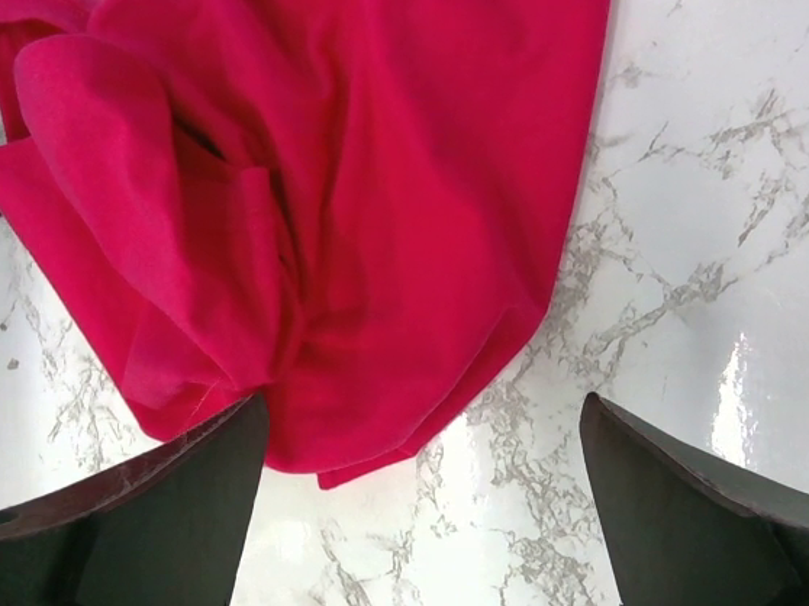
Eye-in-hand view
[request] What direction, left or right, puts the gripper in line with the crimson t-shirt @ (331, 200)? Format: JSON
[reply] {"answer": "left"}
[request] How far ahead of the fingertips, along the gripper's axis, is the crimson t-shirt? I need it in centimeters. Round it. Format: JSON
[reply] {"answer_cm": 12}
